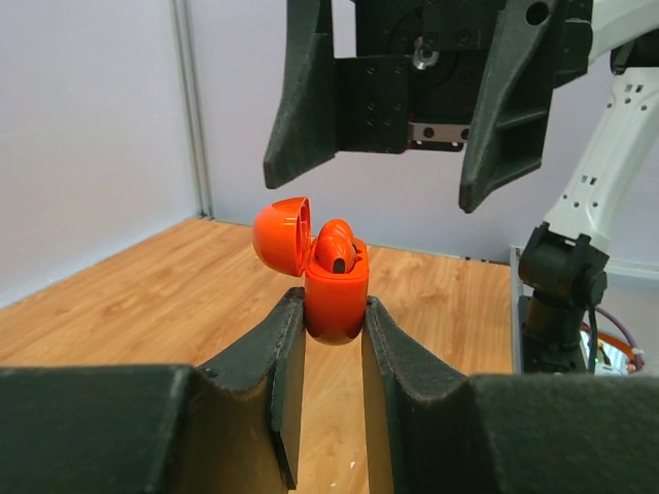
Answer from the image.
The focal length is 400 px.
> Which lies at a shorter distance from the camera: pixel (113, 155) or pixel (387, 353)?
pixel (387, 353)
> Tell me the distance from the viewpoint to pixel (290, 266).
around 12.3 centimetres
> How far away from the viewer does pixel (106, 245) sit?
around 78.1 centimetres
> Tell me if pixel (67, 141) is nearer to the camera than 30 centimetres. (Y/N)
N
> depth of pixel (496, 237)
around 81.2 centimetres
